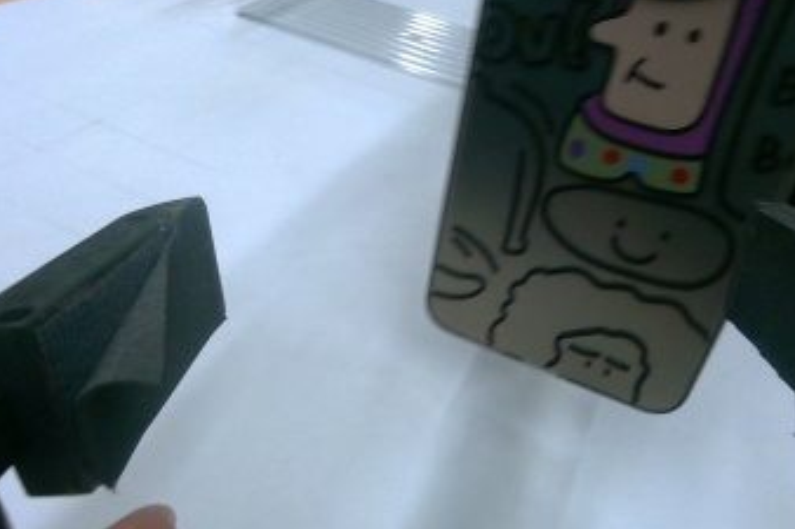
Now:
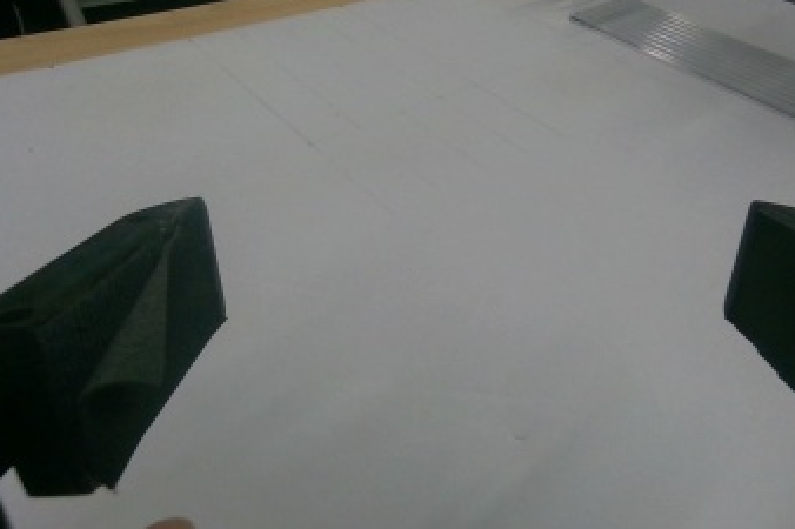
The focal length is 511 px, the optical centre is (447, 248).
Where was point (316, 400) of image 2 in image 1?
out of view
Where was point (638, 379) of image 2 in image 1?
[278, 491]
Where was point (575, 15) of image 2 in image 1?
[242, 9]
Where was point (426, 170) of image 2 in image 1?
[4, 264]
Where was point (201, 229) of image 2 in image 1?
on the gripper
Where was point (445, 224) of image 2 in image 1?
hidden
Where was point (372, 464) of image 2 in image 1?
out of view
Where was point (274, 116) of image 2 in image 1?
out of view
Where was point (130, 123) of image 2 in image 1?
out of view
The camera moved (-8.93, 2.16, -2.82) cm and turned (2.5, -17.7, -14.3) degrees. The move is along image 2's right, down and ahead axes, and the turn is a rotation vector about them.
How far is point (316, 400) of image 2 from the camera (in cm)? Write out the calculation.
Same point in image 1: out of view, so can't triangulate
Depth ≈ 16.7 cm
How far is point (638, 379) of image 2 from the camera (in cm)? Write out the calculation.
Same point in image 1: (278, 491)
Lens distortion: small
Corrected for the turn = (278, 491) rotated by (-2.5, 17.7, 14.3) degrees = (385, 473)
Shift in x = 385 - 638 = -253 px
Pixels from centre = 385 - 447 = -62 px
Depth = (focal length × move right - pixels from centre × move ahead) / shift = (511 × (-8.93) - (-62) × (-2.82)) / (-253) = (-4563.23 - 174.84) / (-253) = -4738.07 / (-253) = 18.7 cm
